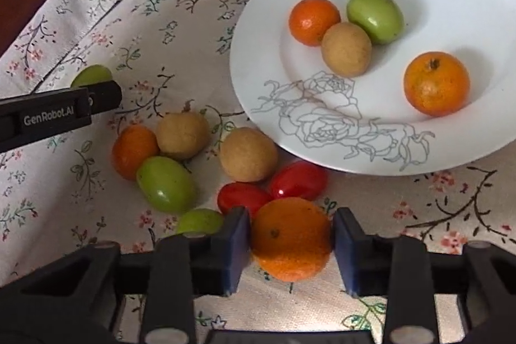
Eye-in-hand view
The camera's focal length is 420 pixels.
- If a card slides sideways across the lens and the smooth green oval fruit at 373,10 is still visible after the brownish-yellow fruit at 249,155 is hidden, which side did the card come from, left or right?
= left
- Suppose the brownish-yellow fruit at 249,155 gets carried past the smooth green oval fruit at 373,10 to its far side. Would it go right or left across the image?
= right
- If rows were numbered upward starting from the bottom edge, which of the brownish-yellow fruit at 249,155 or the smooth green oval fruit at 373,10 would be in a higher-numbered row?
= the smooth green oval fruit
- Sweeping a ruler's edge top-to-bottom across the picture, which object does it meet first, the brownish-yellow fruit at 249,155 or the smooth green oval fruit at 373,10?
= the smooth green oval fruit
